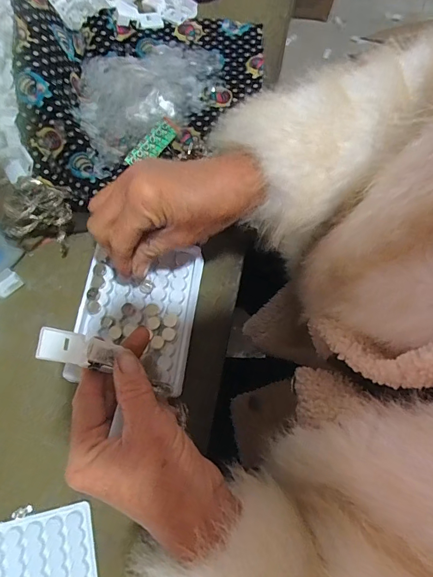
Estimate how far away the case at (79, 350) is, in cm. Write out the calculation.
Endpoints: (39, 333), (123, 350)
Physical size ~ 5.5 cm
Apparent size = sqrt((123 - 39)**2 + (350 - 333)**2) = 86 px
Focal length ~ 370 px
Distance = focal length * physical size / apparent size = 370 * 5.5 / 86 = 23.7 cm
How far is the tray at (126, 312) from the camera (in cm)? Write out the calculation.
Endpoints: (176, 252), (176, 397)
Physical size ~ 12.6 cm
Apparent size = 397 - 252 = 145 px
Distance = focal length * physical size / apparent size = 370 * 12.6 / 145 = 32.2 cm
